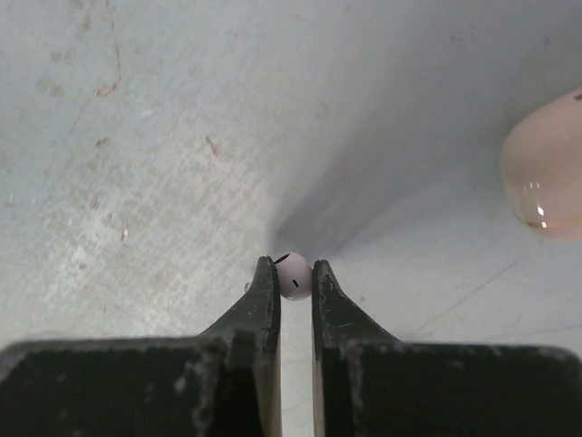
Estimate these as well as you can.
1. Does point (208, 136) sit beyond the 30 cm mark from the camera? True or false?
false
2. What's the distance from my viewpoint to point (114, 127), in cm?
12.8 cm
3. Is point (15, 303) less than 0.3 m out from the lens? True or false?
true
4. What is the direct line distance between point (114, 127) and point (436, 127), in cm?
10.3 cm
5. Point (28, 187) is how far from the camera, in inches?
5.7 in
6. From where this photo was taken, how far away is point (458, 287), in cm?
16.0 cm
